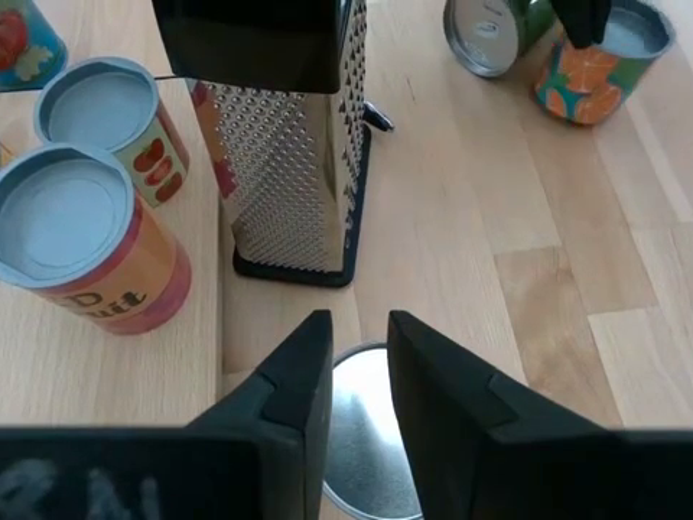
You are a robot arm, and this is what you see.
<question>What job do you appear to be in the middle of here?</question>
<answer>Handling cans on a table</answer>
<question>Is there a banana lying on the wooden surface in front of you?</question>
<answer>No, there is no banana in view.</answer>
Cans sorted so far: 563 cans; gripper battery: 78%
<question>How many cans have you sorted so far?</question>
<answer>563 cans</answer>
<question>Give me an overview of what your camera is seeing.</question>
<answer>Your black gripper fingers point down at a wooden surface, with a shiny round metal object between them. A metal grater with a black base stands ahead, and cans with fruit and vegetable pictures are on the left. Two more cans are at the top right, one of them lying on its side.</answer>
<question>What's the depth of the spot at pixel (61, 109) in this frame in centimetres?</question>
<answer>23.6cm.</answer>
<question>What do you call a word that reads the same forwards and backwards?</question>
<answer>A palindrome</answer>
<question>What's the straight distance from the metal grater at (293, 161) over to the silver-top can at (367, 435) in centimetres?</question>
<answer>11.1cm.</answer>
